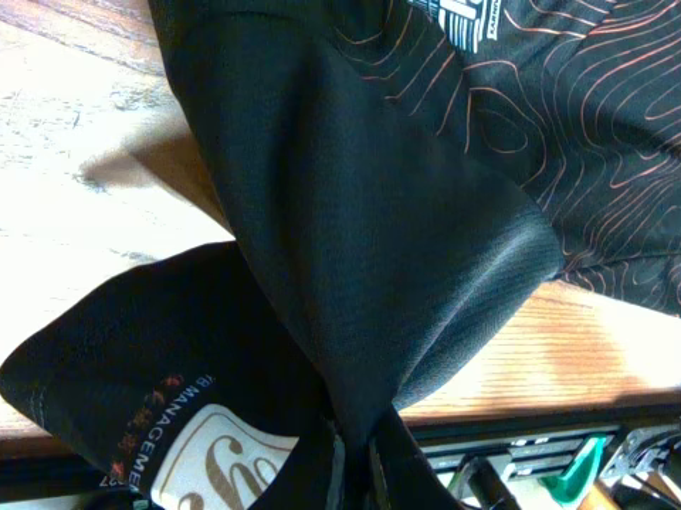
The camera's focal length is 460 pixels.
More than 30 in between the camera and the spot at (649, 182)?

No

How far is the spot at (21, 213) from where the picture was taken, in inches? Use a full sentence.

The distance from the camera to the spot at (21, 213) is 7.5 in.

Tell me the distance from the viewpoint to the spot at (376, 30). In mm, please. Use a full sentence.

Measured from the camera, the spot at (376, 30) is 197 mm away.

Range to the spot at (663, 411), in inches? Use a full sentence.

The depth of the spot at (663, 411) is 17.5 in.

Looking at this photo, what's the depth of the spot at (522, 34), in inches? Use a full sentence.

The range from the camera to the spot at (522, 34) is 8.6 in.

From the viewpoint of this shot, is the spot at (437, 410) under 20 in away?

Yes

